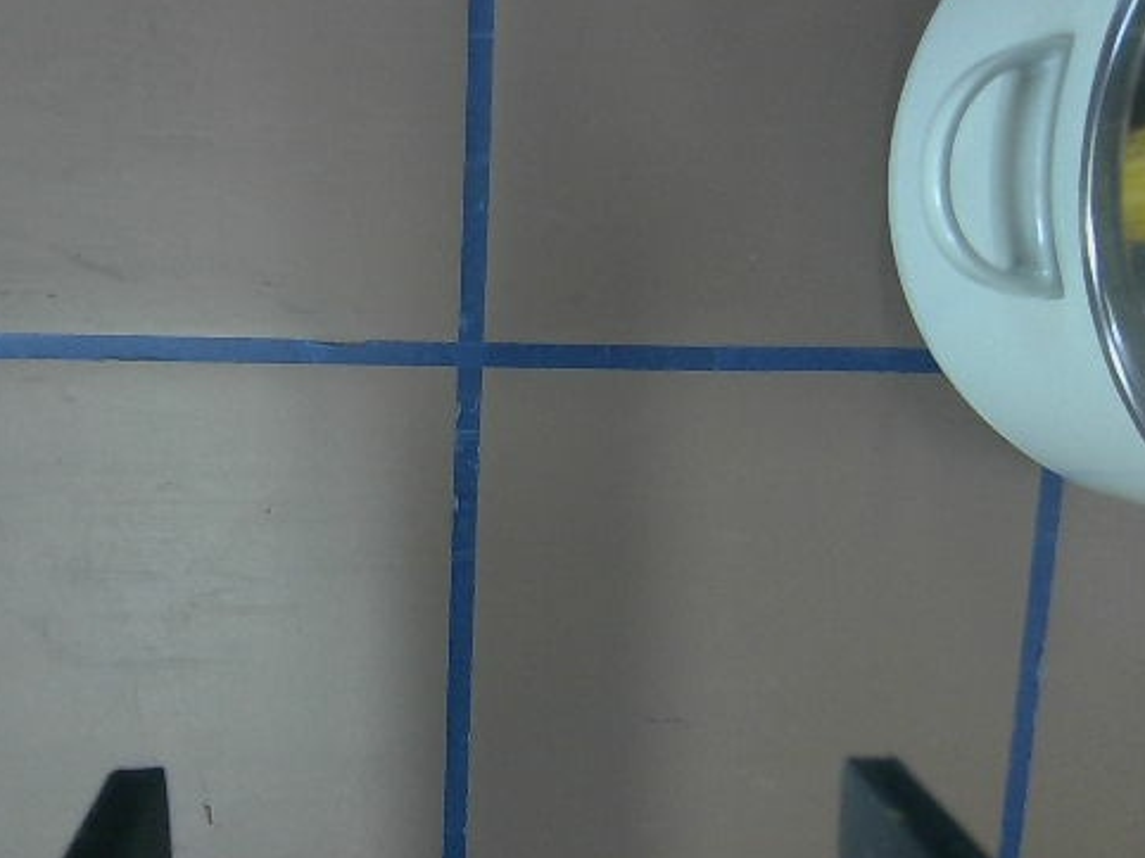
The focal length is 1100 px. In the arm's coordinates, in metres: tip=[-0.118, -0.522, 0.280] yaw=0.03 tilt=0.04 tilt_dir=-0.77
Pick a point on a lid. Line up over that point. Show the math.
Lid: pixel (1112, 234)
Spot straight below the gripper: (424, 446)
Gap right in the image ≈ 0.187 m
Gap up in the image ≈ 0.080 m
Image right, in the arm's axes = (cos(yaw), sin(yaw)) = (cos(0.03), sin(0.03)) = (1.000, 0.030)
Image up, in the arm's axes = (-sin(yaw), cos(yaw)) = (-0.030, 1.000)
Move = gap right × image right + gap up × image up = 0.187 × (1.000, 0.030) + 0.080 × (-0.030, 1.000) = (0.185, 0.086) m
Goal = tip + move = (-0.118, -0.522) + (0.185, 0.086) = (0.067, -0.436) m
Distance to move = √(0.185² + 0.086²) = 0.204 m
Already lined up (within 0.02 m)? 0.204 ≥ 0.02, so no
